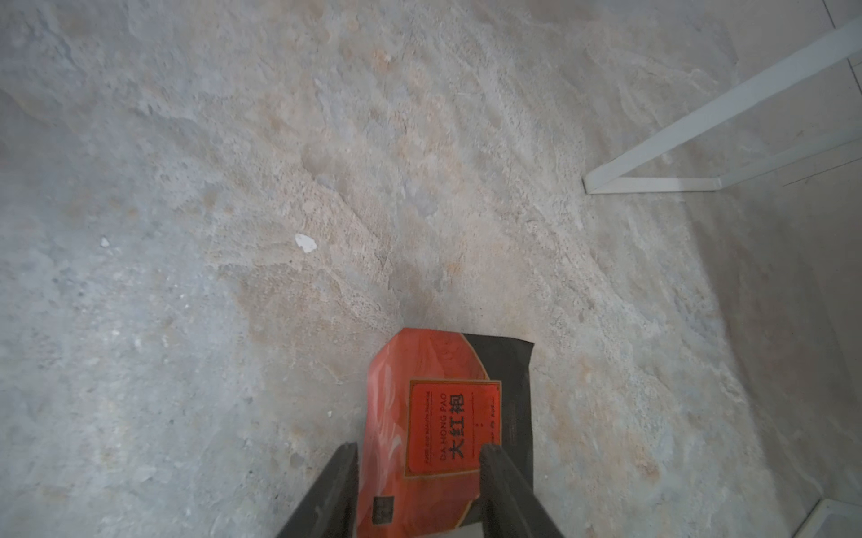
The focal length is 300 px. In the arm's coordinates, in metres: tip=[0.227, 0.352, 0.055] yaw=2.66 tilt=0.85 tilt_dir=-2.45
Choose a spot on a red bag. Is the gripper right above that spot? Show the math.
Red bag: pixel (434, 414)
Spot straight below the gripper: (403, 449)
Error right in the image ≈ 0.012 m
Error up in the image ≈ 0.010 m
Image right, in the arm's axes = (cos(yaw), sin(yaw)) = (cos(2.66), sin(2.66)) = (-0.886, 0.463)
Image up, in the arm's axes = (-sin(yaw), cos(yaw)) = (-0.463, -0.886)
Move = error right * image right + error up * image up = 0.012 * (-0.886, 0.463) + 0.010 * (-0.463, -0.886) = (-0.015, -0.003) m
New position = tip + move = (0.227, 0.352) + (-0.015, -0.003) = (0.212, 0.349) m
Distance to move = sqrt((-0.015)^2 + (-0.003)^2) = 0.015 m
Lined up (within 0.02 m)? 0.015 < 0.02, so yes
